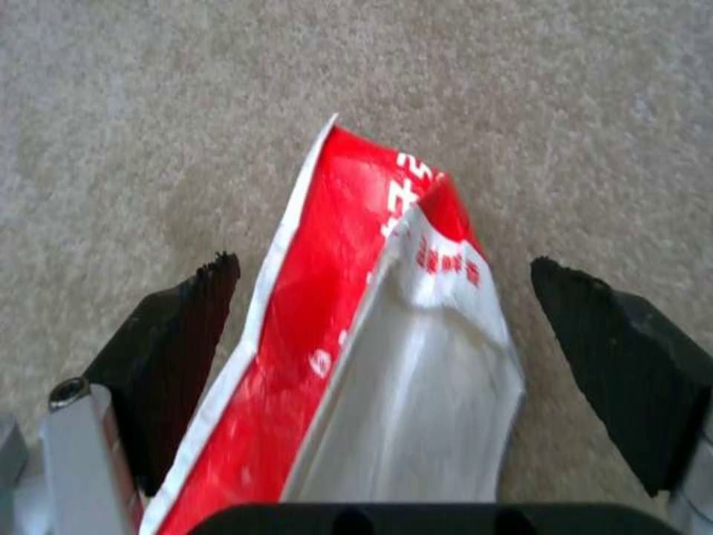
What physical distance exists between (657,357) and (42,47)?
313 mm

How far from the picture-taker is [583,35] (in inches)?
7.20

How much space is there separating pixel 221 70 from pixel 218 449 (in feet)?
0.494

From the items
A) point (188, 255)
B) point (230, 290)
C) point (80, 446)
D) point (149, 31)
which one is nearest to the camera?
point (80, 446)

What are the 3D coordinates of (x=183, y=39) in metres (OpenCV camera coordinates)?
(-0.101, -0.100, 0.209)

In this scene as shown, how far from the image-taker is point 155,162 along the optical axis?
0.179 meters

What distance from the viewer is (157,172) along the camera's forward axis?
0.176 metres

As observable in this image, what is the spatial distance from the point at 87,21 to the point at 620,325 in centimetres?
29.6

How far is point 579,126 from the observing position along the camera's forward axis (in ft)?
0.537

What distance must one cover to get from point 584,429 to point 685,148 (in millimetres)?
107

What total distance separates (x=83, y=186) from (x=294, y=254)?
0.397ft

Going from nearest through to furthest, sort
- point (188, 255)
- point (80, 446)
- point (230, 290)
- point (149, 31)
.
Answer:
point (80, 446)
point (230, 290)
point (188, 255)
point (149, 31)

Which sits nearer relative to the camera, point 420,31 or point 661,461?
point 661,461

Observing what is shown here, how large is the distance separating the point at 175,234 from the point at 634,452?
6.75 inches

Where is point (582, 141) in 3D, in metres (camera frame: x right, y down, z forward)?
(0.100, -0.042, 0.161)

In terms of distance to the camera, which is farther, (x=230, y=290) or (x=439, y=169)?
(x=439, y=169)

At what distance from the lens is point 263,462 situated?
117 millimetres

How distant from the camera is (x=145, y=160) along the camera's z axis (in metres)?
0.180

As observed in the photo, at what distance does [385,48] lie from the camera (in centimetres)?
19.1

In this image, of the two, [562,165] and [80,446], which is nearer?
[80,446]

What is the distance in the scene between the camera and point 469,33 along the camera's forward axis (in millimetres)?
190

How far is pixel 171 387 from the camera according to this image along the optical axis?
0.085 metres

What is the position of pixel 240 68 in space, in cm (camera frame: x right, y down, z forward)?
(-6.3, -8.1, 19.7)
